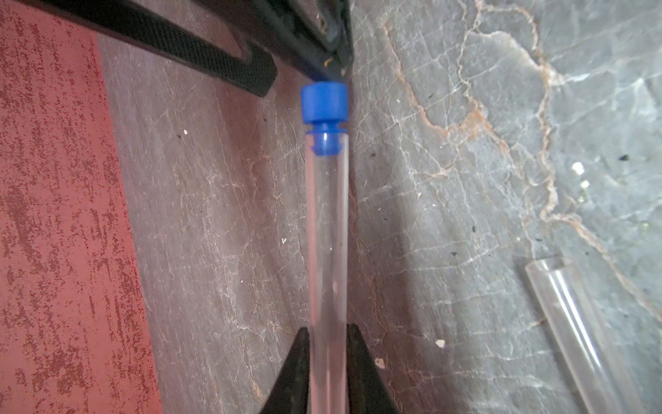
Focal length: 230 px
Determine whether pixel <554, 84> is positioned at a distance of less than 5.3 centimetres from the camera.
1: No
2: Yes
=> 1
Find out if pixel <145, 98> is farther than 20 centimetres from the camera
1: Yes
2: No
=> 1
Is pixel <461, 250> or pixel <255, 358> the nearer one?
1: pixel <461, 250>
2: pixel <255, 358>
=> 1
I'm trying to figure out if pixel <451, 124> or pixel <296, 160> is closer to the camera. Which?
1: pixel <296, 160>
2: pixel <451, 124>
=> 2
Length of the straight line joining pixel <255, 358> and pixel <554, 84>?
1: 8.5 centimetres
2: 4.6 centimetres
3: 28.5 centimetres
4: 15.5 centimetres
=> 3
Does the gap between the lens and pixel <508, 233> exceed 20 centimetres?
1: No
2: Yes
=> 1
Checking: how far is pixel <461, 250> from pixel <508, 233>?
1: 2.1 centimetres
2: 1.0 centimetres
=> 1
